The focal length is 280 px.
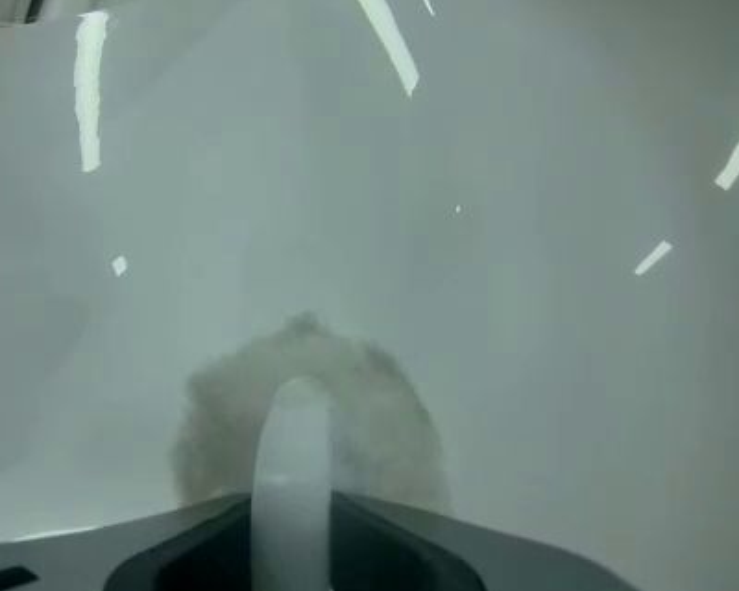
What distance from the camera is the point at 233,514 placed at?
2.59 inches

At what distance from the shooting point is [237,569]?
0.06 m

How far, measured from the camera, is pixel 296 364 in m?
0.12

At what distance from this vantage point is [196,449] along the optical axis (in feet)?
0.33
